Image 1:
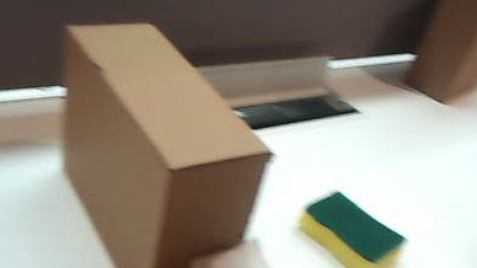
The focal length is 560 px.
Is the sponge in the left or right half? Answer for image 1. right
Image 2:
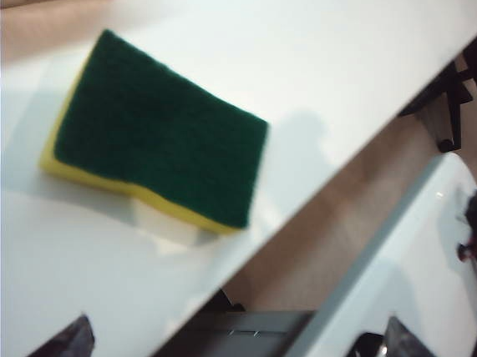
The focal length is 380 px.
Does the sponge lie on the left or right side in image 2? left
